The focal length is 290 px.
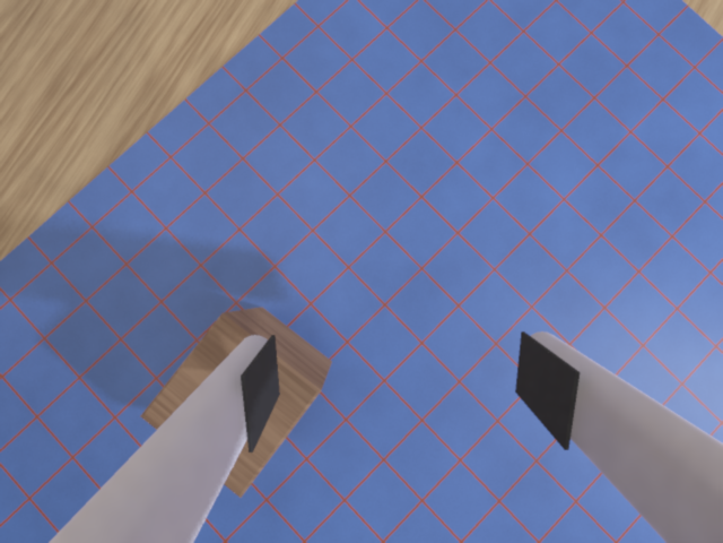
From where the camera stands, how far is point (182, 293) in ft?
0.502

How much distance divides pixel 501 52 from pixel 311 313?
0.606ft

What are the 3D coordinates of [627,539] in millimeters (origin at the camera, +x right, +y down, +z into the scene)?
(137, 137, 147)

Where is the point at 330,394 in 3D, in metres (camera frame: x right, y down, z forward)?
(-0.016, 0.065, 0.150)

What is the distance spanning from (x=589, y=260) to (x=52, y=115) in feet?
1.017

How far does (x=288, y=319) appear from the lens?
0.153 m

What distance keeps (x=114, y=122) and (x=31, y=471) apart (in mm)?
188

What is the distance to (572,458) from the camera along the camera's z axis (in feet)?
0.489

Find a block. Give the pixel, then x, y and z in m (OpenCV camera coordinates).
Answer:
[295,384], at (-0.024, 0.041, 0.104)

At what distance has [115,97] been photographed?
16.1 centimetres

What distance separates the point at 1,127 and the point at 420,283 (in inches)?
9.81

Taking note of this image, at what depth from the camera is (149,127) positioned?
16.0cm

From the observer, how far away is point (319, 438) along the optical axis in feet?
0.487

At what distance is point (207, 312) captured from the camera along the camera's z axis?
15.2 centimetres

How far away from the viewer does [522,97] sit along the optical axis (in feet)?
0.536
